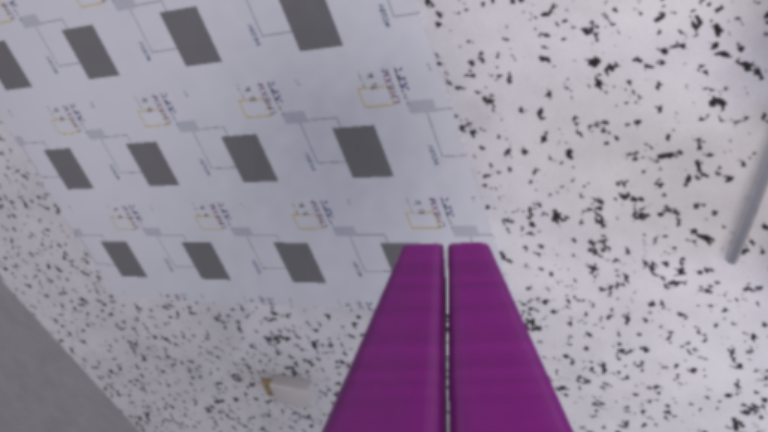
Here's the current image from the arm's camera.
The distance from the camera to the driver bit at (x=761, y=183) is 28.9 centimeters.
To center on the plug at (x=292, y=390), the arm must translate left.
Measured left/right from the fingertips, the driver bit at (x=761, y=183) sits 12.0 centimeters to the right.
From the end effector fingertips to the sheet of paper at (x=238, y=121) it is 28.1 centimeters.
